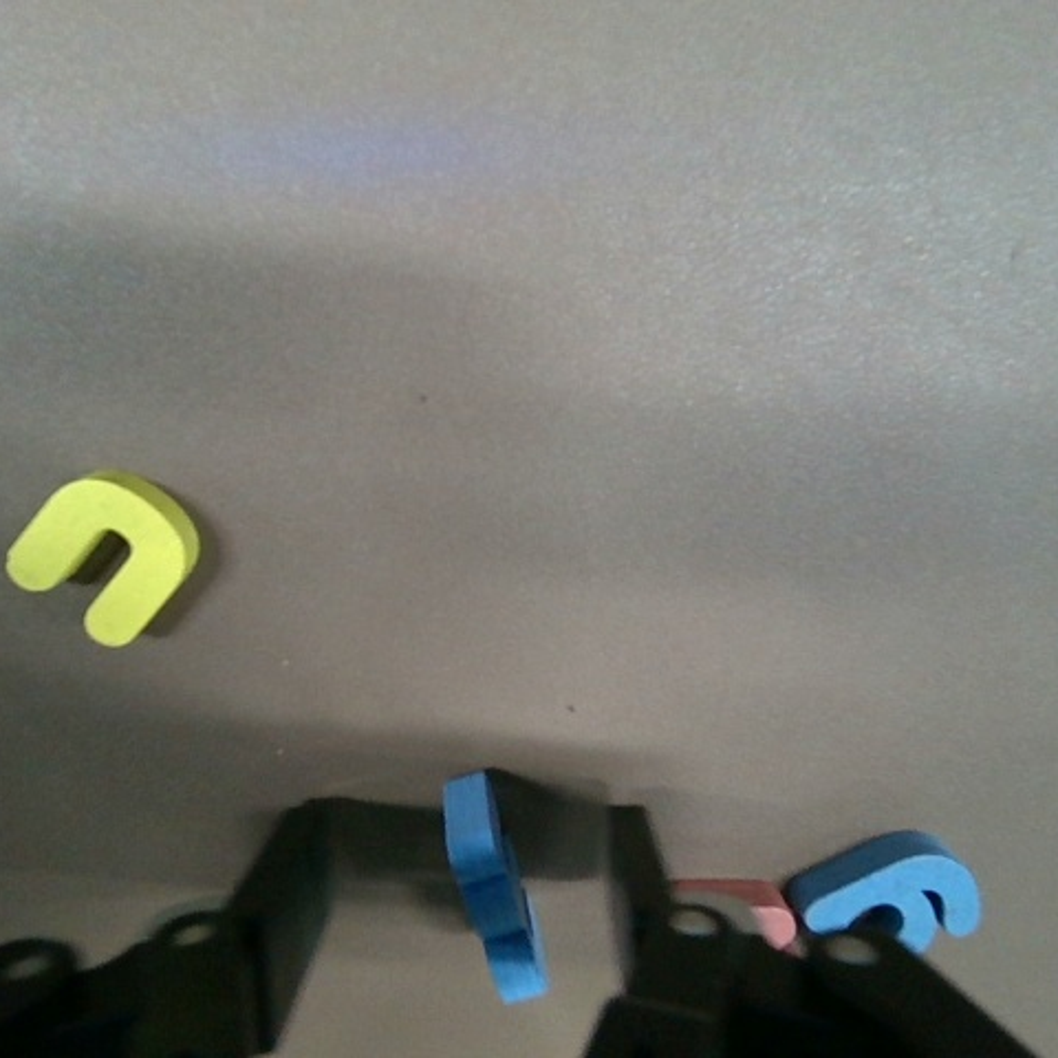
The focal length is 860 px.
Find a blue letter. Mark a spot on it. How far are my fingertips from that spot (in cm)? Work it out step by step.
Where the fingertips would meet: at (466, 843), depth ~ 16.4 cm
Blue letter: at (492, 878), depth ~ 13.8 cm
Ahead = object depth - fingertip depth = 13.8 - 16.4 = -2.6 cm
Right of the fingertips ~ 0.6 cm
Down from the fingertips ~ -0.3 cm
Straight-line distance = sqrt(ahead**2 + right**2 + down**2) = sqrt((-2.6)**2 + 0.6**2 + (-0.3)**2) = 2.7 cm
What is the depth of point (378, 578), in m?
0.147
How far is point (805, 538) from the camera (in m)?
0.150
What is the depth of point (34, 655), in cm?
14.6
